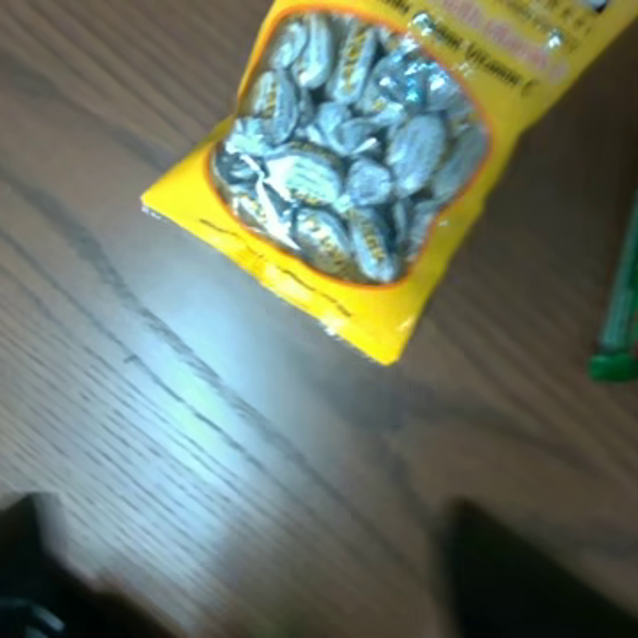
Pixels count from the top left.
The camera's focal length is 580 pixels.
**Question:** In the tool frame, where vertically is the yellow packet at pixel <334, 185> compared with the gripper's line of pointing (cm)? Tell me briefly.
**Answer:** Nudge it 2.7 centimetres up.

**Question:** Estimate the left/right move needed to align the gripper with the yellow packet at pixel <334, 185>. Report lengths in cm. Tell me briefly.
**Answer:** Probably 3.2 centimetres to the right.

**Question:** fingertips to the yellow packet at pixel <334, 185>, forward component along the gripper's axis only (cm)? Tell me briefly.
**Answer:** About 12.6 centimetres.

